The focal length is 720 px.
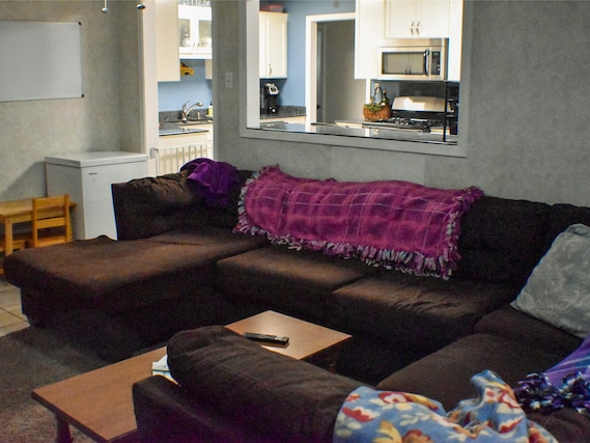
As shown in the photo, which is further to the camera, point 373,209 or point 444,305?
point 373,209

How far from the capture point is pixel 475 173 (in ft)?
12.4

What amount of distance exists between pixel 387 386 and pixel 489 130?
71.8 inches

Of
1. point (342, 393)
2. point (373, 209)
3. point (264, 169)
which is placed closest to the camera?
point (342, 393)

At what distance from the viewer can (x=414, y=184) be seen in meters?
3.90

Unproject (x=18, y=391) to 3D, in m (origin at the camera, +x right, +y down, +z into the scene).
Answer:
(-1.26, 0.78, 3.30)

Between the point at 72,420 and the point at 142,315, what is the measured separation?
146 cm

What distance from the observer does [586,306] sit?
272 centimetres

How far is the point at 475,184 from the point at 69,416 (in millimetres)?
2422

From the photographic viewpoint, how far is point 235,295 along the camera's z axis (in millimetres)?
3797

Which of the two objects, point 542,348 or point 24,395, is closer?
point 542,348

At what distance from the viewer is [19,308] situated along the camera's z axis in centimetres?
445

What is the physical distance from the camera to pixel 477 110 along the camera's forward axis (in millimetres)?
3746

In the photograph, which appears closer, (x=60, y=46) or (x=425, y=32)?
(x=60, y=46)

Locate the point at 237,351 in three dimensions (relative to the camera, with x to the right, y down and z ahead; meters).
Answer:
(-0.13, 0.29, 1.60)

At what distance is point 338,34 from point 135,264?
558 centimetres

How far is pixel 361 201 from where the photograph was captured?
388 cm

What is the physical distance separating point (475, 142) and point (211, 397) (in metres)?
2.64

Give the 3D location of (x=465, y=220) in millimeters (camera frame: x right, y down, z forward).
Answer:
(828, -5, 3493)

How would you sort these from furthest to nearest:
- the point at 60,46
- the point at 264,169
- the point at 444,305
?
1. the point at 60,46
2. the point at 264,169
3. the point at 444,305

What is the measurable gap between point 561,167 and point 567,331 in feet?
3.43

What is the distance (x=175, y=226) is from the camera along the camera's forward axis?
4469 millimetres

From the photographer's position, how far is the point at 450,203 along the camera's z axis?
3554 mm
